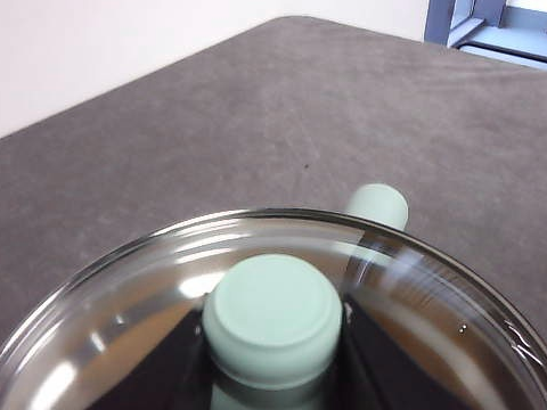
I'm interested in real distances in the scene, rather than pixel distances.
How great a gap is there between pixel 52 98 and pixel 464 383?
56.7 centimetres

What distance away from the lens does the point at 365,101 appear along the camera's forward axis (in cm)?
61.6

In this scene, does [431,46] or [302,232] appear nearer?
[302,232]

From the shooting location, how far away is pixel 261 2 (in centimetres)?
82.4

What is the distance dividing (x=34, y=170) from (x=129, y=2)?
0.820 ft

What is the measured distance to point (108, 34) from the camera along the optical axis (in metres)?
0.617

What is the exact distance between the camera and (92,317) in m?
0.155

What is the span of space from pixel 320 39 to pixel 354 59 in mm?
90

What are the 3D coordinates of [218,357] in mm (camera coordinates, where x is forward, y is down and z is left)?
(99, 29, 11)

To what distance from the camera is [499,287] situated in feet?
1.249

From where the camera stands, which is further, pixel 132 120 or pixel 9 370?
pixel 132 120

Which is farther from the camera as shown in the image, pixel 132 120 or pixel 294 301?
pixel 132 120

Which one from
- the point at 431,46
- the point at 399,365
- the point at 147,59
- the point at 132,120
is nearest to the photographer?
the point at 399,365

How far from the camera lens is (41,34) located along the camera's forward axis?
1.808 ft

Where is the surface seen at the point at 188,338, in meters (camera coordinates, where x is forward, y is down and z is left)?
(0.101, 0.026, 0.016)

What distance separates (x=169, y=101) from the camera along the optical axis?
61.8 centimetres

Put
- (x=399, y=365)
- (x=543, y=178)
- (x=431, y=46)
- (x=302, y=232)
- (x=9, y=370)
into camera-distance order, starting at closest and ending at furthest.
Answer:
(x=399, y=365)
(x=9, y=370)
(x=302, y=232)
(x=543, y=178)
(x=431, y=46)

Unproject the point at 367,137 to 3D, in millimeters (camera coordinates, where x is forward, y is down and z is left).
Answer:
(553, -73, -101)

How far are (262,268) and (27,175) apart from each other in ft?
1.486

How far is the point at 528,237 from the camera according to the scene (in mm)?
423

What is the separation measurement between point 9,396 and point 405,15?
4.457 ft

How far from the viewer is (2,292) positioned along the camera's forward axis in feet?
1.243

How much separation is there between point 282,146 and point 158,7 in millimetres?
278
